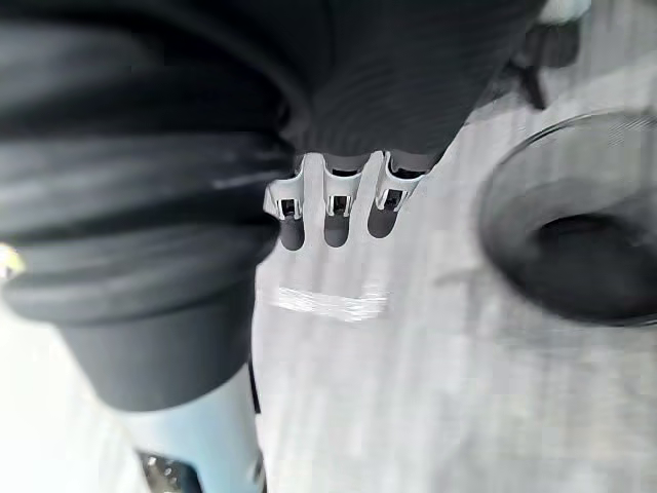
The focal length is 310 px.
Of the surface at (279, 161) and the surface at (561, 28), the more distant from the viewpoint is the surface at (561, 28).
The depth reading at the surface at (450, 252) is 61 cm.
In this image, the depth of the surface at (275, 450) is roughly 75 cm.
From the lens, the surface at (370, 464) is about 61 cm away.
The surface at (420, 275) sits 63 cm from the camera.
